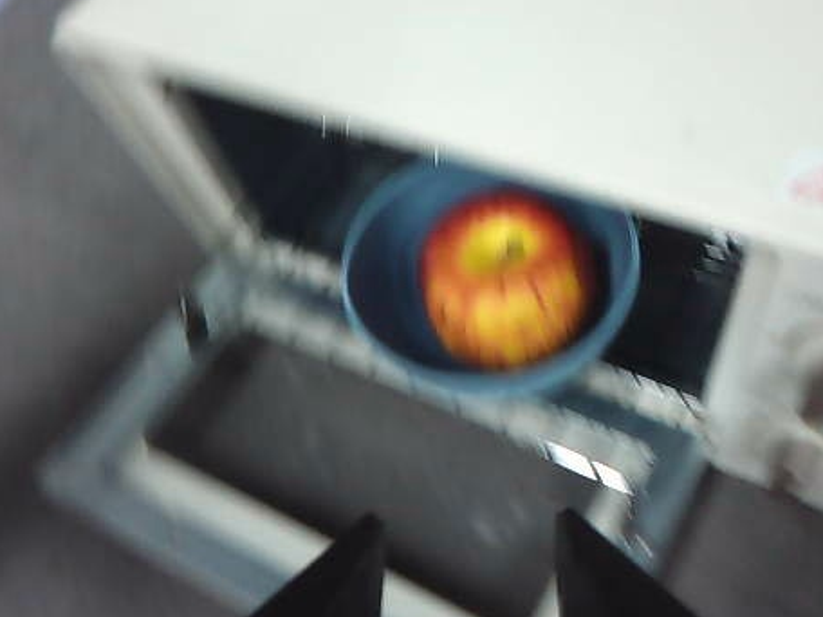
Operator: Work out the camera-relative left/right, up/down and forward/back move that takes the blue bowl at (392, 224) to the spot where the cream Toshiba oven at (795, 92) is. (Unit: cm) Positive means right and down and forward. Format: JSON
Robot: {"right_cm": 13.1, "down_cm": -2.6, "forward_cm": -9.5}
Operator: For a robot that picked up the apple at (506, 266), which way would it carry it to reach the cream Toshiba oven at (795, 92), left or right in the frame? Format: JSON
Robot: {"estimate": "right"}
Operator: In this gripper camera view, is the apple at (506, 266) too wide to fit between fingers that open to 5 centimeters? Format: JSON
Robot: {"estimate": true}
Operator: in the photo, does the cream Toshiba oven at (795, 92) have to go down or up to get to the apple at (506, 266)? Format: JSON
Robot: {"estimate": "down"}
